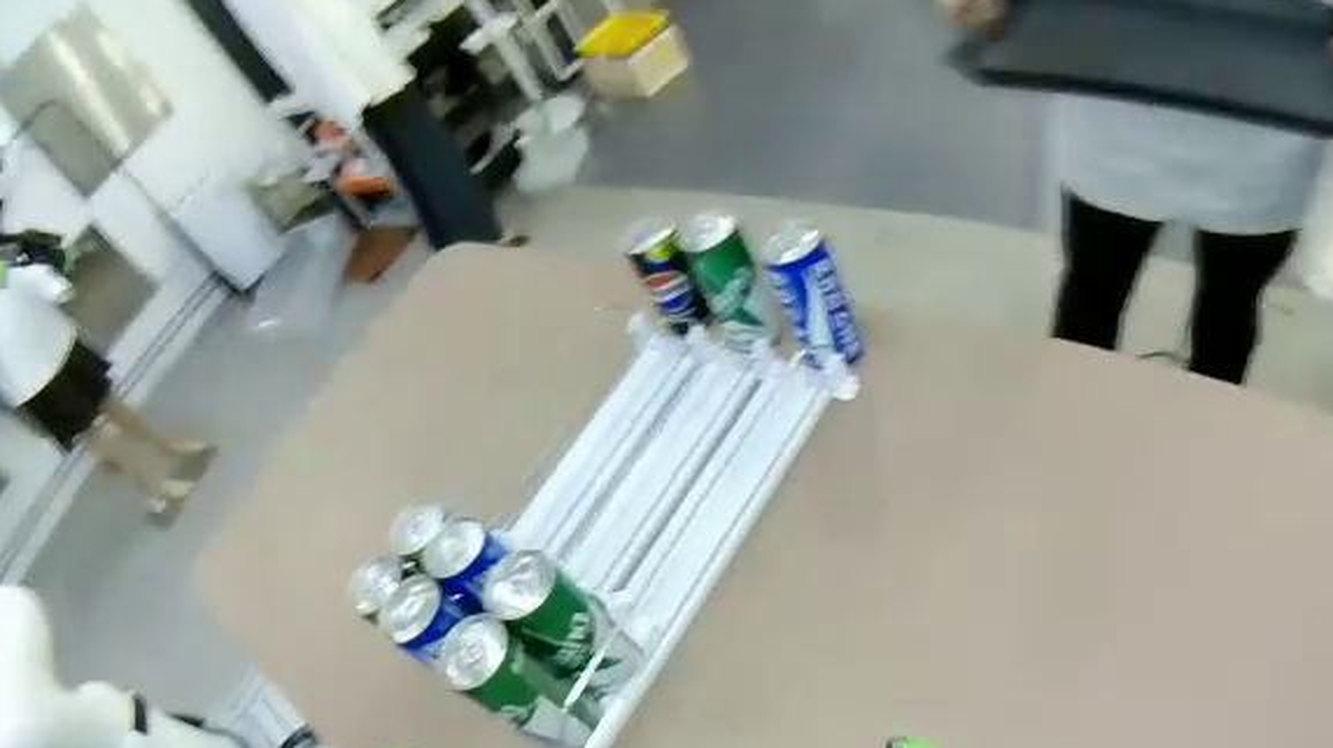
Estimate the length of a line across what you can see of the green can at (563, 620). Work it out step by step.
True size ≈ 5.3 cm
Opposite edges: (533, 651), (589, 595)
Size in pixels = √((589 − 533)² + (651 − 595)²) = 79 px
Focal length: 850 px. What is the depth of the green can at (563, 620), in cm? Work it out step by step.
Depth = focal length × true size ÷ size in pixels = 850 × 5.3 ÷ 79 = 57.0 cm
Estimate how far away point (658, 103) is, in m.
3.061
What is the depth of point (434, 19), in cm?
278.0
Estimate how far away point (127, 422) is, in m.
2.795
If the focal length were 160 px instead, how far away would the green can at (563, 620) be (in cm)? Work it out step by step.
Depth = focal length × true size ÷ size in pixels = 160 × 5.3 ÷ 79 = 10.7 cm
